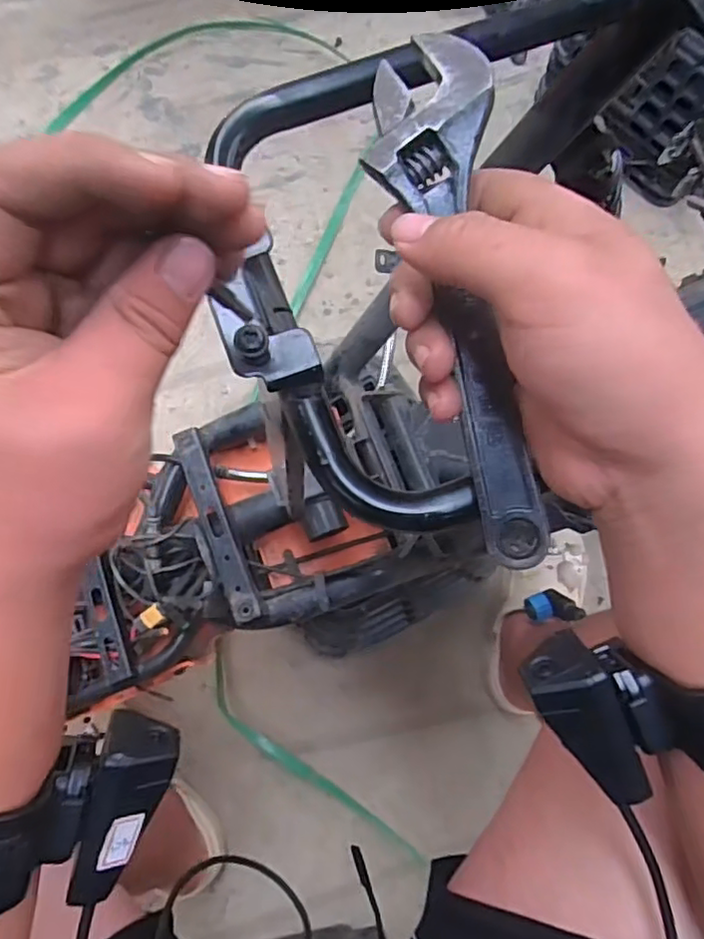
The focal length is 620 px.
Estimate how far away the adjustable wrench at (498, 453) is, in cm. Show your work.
Edge pixels: (433, 33), (501, 565)
Real size across the view: about 19.9 cm
Size in pixels = sqrt((501 - 433)^2 + (565 - 33)^2) = 536 px
Distance = focal length * real size / size in pixels = 620 * 19.9 / 536 = 23.0 cm
